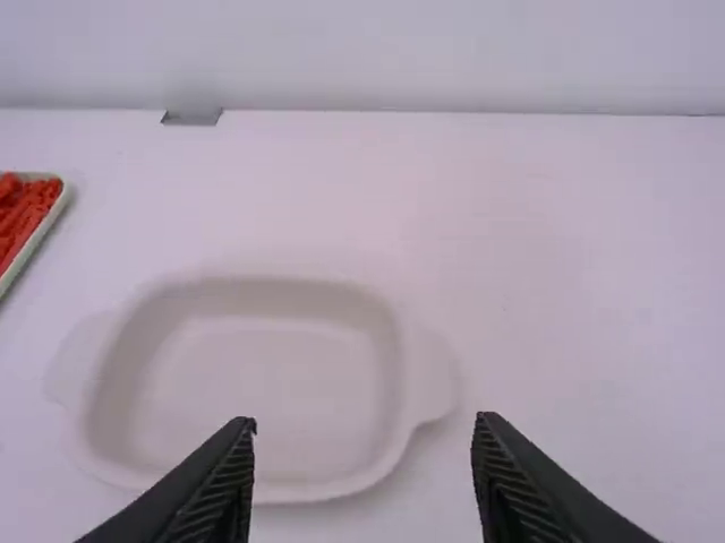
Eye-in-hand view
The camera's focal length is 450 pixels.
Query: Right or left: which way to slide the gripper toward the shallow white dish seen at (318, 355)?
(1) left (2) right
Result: 1
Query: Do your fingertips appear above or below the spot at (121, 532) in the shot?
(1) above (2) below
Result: 1
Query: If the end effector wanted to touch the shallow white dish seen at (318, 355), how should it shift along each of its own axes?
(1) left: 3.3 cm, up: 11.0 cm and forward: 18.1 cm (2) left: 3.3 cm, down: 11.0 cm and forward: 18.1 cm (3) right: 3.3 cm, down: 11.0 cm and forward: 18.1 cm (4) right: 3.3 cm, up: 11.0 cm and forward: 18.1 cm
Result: 2
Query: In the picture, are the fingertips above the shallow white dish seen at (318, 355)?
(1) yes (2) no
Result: 2
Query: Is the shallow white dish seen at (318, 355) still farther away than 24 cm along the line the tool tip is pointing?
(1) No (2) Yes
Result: 1
